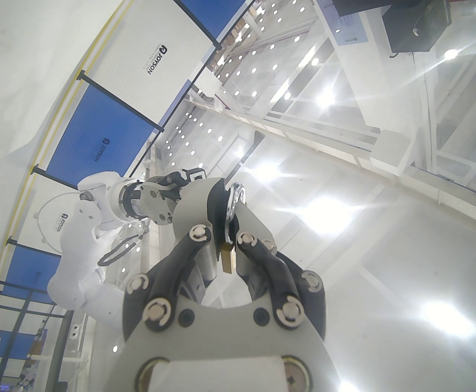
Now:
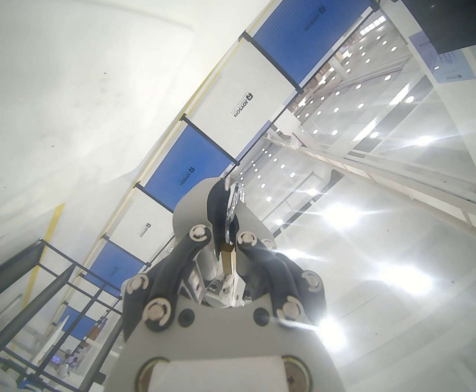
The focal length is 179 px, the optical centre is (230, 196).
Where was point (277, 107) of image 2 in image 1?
[195, 65]
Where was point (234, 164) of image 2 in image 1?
[158, 131]
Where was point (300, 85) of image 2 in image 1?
[218, 40]
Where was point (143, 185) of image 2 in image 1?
[44, 168]
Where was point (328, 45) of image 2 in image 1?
out of view
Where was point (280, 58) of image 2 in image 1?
[193, 6]
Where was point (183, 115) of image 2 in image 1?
[81, 72]
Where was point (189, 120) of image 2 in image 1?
[90, 79]
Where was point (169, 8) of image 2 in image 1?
out of view
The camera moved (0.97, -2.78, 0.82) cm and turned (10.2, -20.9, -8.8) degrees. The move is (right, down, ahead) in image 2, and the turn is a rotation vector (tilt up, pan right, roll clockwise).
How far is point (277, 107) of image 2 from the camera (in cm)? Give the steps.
Same point in image 1: (195, 65)
Lens distortion: small
Without the rotation = (195, 65) rotated by (-10.2, 20.9, 8.8) degrees = (278, 109)
Shift in y = 109 - 107 = 2 px, too small to triangulate
Depth ~ 268.3 cm
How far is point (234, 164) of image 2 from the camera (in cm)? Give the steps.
Same point in image 1: (158, 131)
Lens distortion: small
Without the rotation = (158, 131) rotated by (-10.2, 20.9, 8.8) degrees = (236, 164)
Shift in x = 236 - 234 = 2 px, too small to triangulate
Depth ~ 308.8 cm
